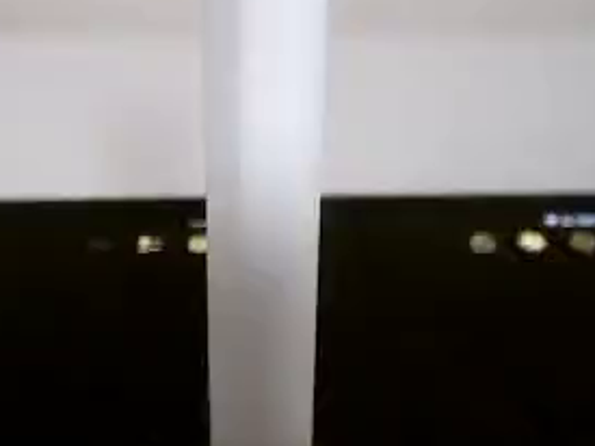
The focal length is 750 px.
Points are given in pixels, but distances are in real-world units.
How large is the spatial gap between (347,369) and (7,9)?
0.19 metres

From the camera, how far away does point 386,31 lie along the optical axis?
28.4cm

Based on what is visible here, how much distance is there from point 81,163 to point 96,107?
3.2 centimetres

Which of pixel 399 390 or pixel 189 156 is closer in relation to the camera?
pixel 399 390

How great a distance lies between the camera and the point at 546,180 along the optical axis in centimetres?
21.7

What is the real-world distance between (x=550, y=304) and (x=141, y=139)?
108 mm

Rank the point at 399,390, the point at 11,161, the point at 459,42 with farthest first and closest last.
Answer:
the point at 459,42, the point at 11,161, the point at 399,390

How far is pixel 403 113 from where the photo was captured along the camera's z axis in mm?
247

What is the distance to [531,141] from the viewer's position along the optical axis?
23.4cm

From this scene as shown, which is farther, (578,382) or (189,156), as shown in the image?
(189,156)

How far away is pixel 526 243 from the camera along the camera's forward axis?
177 mm

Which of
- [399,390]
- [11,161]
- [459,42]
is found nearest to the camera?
[399,390]

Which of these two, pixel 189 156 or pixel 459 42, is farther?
pixel 459 42

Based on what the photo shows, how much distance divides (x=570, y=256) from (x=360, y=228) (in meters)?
0.04

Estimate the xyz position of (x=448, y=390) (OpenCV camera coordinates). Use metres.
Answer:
(0.025, 0.029, 0.143)

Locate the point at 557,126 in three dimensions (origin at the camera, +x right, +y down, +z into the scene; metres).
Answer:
(0.074, -0.029, 0.241)

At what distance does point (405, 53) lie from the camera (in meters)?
0.29

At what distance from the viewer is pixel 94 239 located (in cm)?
16.4

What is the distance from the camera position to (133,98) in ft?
0.74

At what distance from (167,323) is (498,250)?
0.244 ft

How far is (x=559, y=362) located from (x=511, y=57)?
0.16 m

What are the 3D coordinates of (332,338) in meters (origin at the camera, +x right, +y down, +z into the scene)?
(0.006, 0.022, 0.149)

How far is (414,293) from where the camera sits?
16.3 cm
